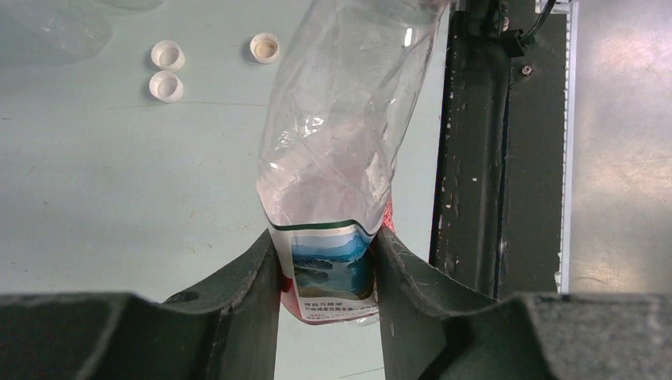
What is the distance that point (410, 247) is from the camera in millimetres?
338

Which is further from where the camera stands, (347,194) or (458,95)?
(458,95)

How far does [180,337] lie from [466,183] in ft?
1.091

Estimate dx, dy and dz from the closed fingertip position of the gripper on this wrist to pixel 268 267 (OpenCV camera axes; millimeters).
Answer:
(-18, 5, -49)

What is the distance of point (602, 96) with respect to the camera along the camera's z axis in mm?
351

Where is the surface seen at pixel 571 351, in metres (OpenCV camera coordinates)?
(0.021, 0.014, 0.030)

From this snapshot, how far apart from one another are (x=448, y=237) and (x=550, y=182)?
0.117 m

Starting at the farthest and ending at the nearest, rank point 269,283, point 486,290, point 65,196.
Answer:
point 65,196 → point 486,290 → point 269,283

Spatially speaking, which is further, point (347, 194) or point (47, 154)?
point (47, 154)

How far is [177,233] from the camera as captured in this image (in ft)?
1.128

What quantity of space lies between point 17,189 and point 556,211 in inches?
21.77

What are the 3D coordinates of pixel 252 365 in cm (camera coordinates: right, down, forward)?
(-1.9, 3.9, 7.5)

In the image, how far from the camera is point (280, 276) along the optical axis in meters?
0.105

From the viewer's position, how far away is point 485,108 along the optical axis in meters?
0.352

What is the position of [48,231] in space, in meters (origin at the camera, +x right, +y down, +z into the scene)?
(-0.298, 0.042, 0.347)

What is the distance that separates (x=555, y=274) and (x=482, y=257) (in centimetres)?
7.1

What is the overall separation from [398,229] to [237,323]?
288mm

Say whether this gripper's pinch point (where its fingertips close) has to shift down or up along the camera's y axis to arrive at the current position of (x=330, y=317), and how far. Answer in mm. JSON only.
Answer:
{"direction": "down", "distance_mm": 31}

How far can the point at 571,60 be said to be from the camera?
1.171 ft

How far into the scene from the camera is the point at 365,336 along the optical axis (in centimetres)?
32.7

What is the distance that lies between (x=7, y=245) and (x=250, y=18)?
34.6 centimetres

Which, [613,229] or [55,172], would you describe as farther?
[55,172]

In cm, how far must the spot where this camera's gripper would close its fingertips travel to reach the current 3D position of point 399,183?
20.9

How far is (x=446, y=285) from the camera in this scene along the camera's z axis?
0.266ft

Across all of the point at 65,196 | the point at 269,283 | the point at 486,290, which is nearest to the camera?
the point at 269,283

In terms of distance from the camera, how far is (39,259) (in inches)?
13.51

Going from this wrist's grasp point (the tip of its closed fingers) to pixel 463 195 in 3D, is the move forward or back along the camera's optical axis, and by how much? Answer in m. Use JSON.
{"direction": "forward", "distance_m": 0.192}
